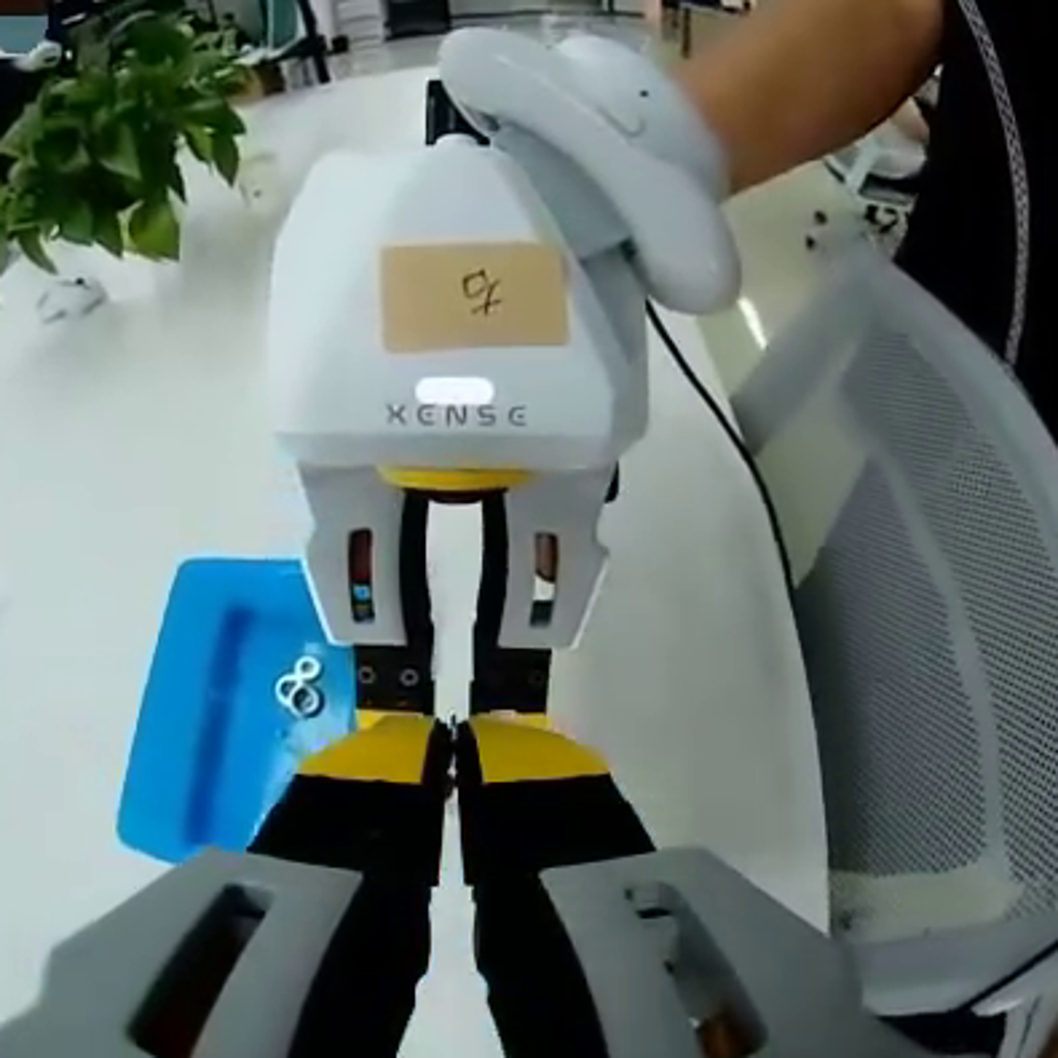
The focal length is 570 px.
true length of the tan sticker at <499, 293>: 2.5 centimetres
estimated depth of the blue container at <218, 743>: 27.1 centimetres
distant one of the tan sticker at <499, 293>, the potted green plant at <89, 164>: the potted green plant
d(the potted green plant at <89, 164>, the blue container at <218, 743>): 51.5 centimetres
